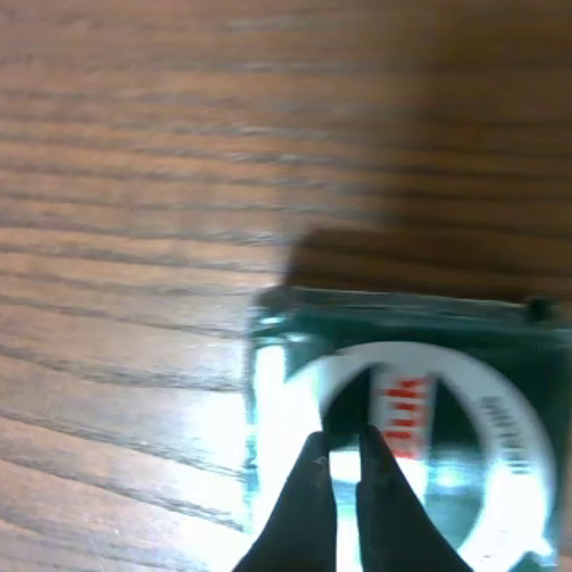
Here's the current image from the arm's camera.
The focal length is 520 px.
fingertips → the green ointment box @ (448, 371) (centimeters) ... 3
